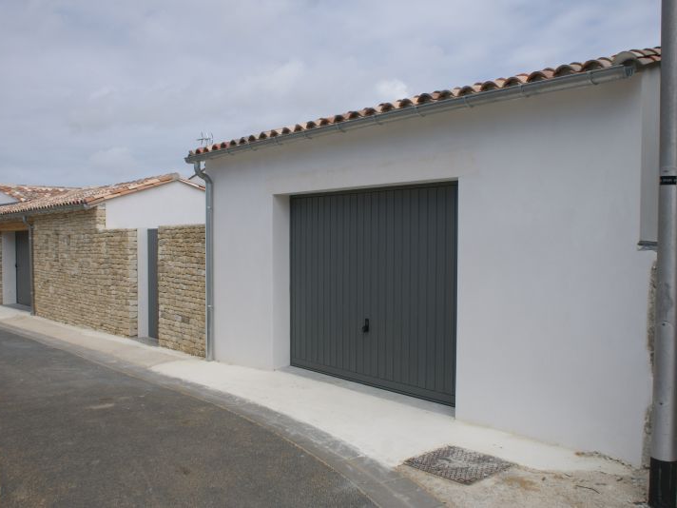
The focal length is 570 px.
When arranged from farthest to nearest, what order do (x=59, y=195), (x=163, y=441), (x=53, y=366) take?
1. (x=59, y=195)
2. (x=53, y=366)
3. (x=163, y=441)

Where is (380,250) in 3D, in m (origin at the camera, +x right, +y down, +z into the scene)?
(0.52, -0.04, 7.02)

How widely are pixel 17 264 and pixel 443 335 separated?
53.1 ft

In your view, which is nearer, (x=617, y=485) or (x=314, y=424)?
(x=617, y=485)

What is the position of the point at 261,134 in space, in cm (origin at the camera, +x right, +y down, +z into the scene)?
(-104, -162, 780)

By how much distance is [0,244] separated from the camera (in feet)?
59.1

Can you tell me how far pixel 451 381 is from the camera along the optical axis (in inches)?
249

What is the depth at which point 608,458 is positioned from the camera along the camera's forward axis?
15.7ft

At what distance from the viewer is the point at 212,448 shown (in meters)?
5.20

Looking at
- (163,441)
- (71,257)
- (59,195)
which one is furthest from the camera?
(59,195)

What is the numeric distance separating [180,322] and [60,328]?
4669 mm

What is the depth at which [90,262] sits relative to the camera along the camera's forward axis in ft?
42.7

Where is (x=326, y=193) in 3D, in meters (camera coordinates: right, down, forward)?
(-0.16, -0.81, 7.70)

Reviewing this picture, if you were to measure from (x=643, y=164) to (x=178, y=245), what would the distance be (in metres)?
7.67

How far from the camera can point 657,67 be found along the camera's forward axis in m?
4.53

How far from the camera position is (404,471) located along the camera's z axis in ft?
15.3

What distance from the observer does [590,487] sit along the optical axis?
13.8ft

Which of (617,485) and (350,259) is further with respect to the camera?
(350,259)

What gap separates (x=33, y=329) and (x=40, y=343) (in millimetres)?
2307

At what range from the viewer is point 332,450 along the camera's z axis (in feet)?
17.0

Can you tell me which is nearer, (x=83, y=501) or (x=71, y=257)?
(x=83, y=501)

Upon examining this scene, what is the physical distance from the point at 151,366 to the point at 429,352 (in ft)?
15.1

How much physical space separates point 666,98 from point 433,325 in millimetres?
3512
